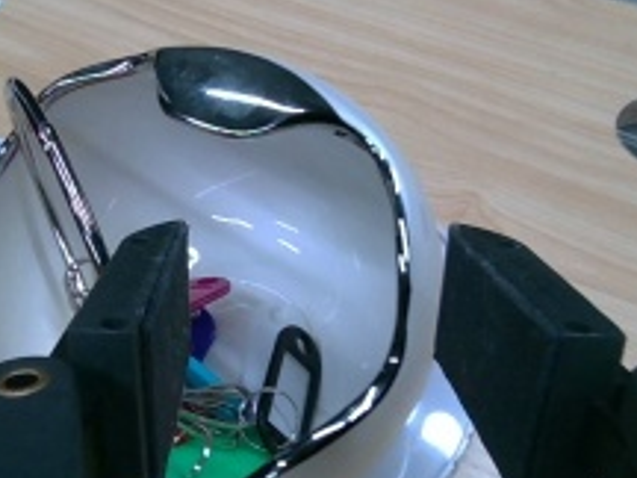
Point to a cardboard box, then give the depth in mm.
This image doesn't seem to have a cardboard box in it.

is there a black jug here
No

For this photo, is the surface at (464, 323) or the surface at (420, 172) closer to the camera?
The surface at (464, 323)

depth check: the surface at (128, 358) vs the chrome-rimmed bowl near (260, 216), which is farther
The chrome-rimmed bowl near (260, 216)

